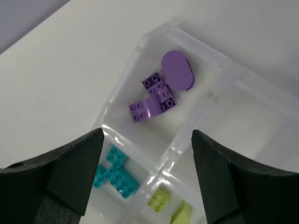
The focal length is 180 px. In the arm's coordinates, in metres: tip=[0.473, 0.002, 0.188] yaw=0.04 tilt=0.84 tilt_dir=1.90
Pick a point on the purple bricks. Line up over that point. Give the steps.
Purple bricks: pixel (154, 98)
Where the gripper would land: (181, 115)
Error right in the picture ≈ -0.039 m
Error up in the picture ≈ 0.029 m
Picture right, in the arm's axes = (cos(yaw), sin(yaw)) = (cos(0.04), sin(0.04)) = (0.999, 0.040)
Picture up, in the arm's axes = (-sin(yaw), cos(yaw)) = (-0.040, 0.999)
Move = error right * picture right + error up * picture up = -0.039 * (0.999, 0.040) + 0.029 * (-0.040, 0.999) = (-0.040, 0.027) m
Goal = tip + move = (0.473, 0.002) + (-0.040, 0.027) = (0.433, 0.029) m
Distance to move = sqrt((-0.040)^2 + 0.027^2) = 0.048 m
Lined up before the move (within 0.02 m)? 0.048 >= 0.02, so no
